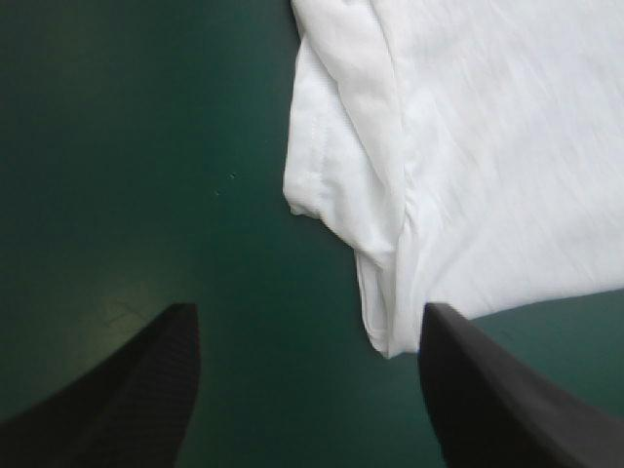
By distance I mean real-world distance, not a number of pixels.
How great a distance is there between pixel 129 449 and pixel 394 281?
0.207 m

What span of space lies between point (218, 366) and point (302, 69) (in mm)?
179

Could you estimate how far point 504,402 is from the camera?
75mm

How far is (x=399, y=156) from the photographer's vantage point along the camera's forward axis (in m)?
0.278

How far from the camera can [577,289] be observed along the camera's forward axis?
0.873 feet

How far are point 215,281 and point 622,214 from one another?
0.232 m

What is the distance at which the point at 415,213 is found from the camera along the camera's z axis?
0.271 metres

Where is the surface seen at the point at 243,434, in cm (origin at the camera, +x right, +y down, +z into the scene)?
(-3.7, 12.7, 27.5)

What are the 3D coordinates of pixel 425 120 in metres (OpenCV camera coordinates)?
(0.067, -0.051, 0.273)

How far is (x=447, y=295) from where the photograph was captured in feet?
0.862

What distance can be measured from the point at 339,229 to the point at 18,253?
19.1 centimetres

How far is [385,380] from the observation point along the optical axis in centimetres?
27.3

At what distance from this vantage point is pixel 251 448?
274 millimetres

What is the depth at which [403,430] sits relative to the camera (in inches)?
10.65

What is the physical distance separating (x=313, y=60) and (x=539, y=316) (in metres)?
0.195

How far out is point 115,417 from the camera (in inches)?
2.85

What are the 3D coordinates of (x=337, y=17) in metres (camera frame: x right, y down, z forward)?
(0.017, -0.113, 0.282)

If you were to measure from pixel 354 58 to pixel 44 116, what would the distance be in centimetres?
18.9
